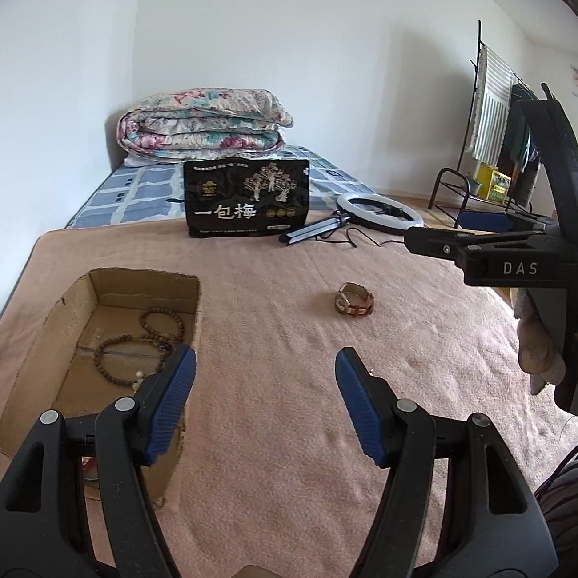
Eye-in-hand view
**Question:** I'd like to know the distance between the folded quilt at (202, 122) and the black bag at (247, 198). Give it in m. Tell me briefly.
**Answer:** approx 0.726 m

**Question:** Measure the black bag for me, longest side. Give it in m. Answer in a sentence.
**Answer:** It's 0.237 m long.

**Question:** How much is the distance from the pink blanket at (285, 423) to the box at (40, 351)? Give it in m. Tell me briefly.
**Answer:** Roughly 0.269 m in a straight line.

